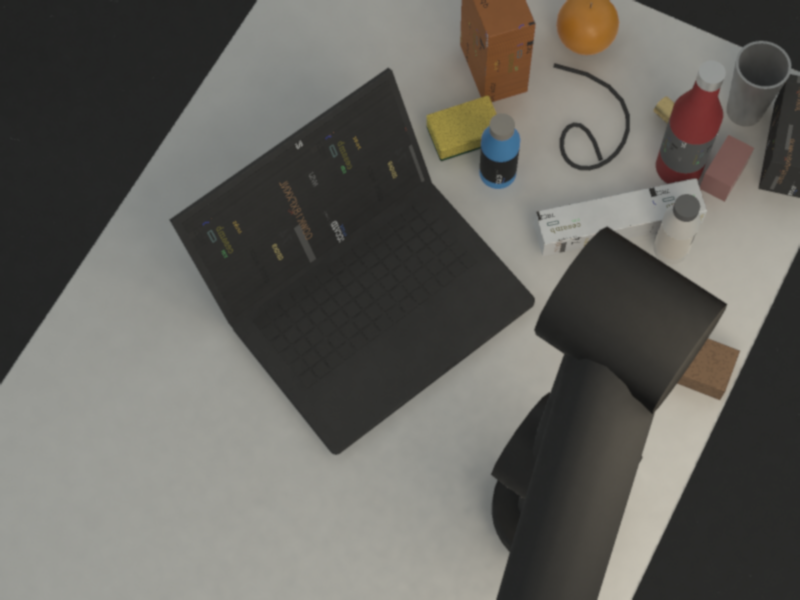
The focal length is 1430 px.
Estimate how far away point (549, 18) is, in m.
1.898
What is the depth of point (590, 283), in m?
1.119
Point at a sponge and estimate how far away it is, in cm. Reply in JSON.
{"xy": [460, 127], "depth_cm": 180.6}
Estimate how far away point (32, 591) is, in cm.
163.0
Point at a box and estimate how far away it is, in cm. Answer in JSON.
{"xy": [611, 212], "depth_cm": 175.1}
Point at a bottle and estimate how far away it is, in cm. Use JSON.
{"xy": [499, 152], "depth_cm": 172.1}
